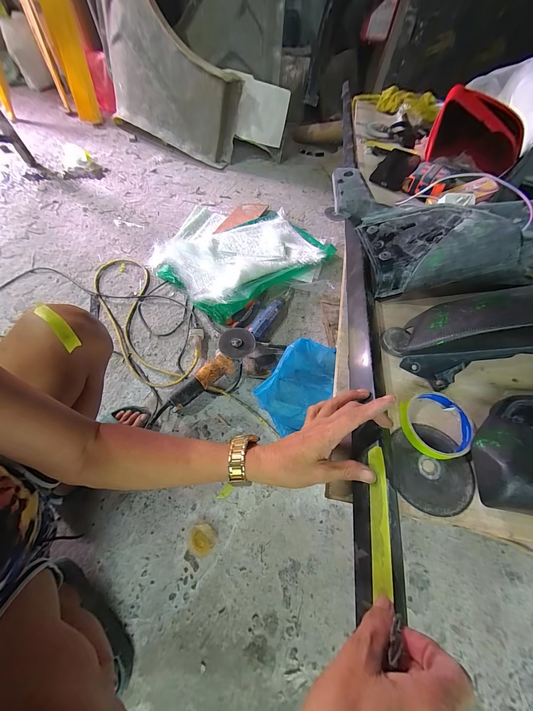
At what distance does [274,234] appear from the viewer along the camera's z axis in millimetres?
1053

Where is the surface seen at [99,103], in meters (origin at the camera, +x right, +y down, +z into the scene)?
(-0.924, -1.396, 1.442)

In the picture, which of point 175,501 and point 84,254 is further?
point 84,254

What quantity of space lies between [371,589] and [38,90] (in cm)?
256.7

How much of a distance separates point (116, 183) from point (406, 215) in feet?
4.419

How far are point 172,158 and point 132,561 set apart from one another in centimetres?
168.5

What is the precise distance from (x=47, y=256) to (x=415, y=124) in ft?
4.199

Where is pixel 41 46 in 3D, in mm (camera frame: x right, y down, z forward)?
(-1179, -1623, 1364)

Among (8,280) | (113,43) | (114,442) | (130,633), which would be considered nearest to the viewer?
(114,442)

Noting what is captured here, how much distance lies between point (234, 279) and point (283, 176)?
0.827 meters

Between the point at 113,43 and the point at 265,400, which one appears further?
the point at 113,43

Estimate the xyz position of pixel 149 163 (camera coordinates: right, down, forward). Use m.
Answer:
(-0.593, -0.975, 1.321)

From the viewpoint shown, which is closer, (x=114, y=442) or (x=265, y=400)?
(x=114, y=442)

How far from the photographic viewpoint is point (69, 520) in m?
0.574

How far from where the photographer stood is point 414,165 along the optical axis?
0.639 metres

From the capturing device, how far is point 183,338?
0.833m

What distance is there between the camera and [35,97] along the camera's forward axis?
150.3cm

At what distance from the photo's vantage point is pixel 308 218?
1185 mm

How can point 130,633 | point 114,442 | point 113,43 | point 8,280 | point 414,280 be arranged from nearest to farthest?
point 114,442, point 414,280, point 130,633, point 8,280, point 113,43

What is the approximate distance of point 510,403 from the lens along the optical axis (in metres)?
0.339

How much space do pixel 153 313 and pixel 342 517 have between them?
81.0 centimetres

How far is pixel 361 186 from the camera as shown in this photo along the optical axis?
46.6cm

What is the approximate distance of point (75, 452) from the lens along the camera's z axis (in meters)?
0.294
